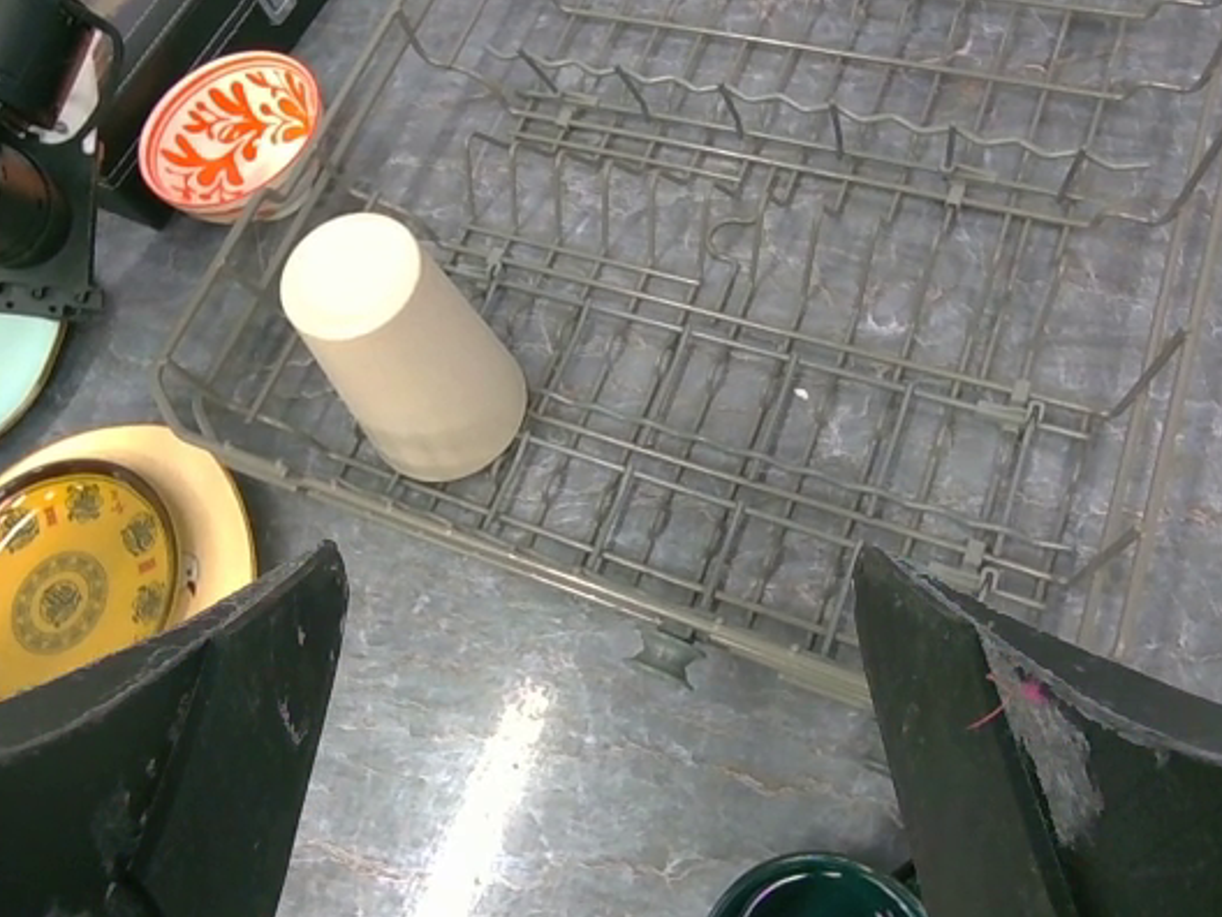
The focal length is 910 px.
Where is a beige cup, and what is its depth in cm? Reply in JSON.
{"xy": [431, 385], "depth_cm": 39.6}
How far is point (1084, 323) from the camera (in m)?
0.450
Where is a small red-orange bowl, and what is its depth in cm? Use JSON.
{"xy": [225, 137], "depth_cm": 57.2}
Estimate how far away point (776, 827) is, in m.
0.388
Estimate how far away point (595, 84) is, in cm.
56.5
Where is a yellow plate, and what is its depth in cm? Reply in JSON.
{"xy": [193, 485], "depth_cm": 47.9}
